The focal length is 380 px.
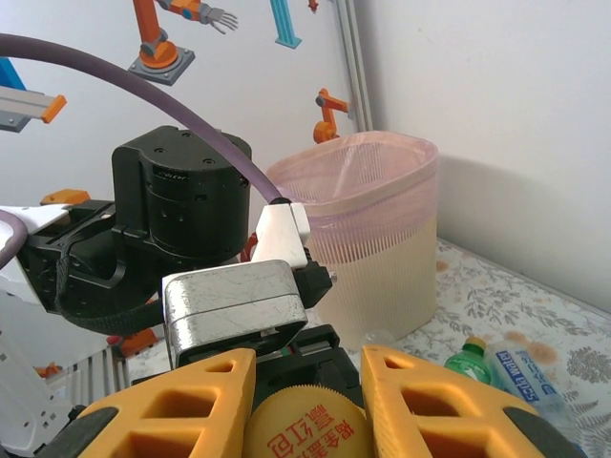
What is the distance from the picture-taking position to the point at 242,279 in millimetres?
123

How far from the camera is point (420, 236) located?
562mm

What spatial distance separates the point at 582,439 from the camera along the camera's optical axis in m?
0.449

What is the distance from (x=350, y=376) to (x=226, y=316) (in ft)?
0.267

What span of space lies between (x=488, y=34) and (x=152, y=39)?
58.5cm

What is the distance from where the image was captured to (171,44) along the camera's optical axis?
0.690m

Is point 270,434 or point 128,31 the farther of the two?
point 128,31

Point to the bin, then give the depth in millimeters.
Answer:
(382, 248), 537 millimeters

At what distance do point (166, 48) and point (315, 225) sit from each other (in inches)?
18.25

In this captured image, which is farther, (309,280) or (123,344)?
(123,344)

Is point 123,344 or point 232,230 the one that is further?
point 123,344

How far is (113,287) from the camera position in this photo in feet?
0.702

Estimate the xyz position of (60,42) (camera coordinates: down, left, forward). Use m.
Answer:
(-0.306, 0.404, 0.612)

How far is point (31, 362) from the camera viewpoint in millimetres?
749

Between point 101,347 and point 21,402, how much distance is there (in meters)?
0.415

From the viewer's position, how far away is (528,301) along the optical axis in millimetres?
650

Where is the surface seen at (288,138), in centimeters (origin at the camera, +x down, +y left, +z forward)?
(-20.6, 4.1, 86.6)

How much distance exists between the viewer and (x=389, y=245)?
21.17 inches
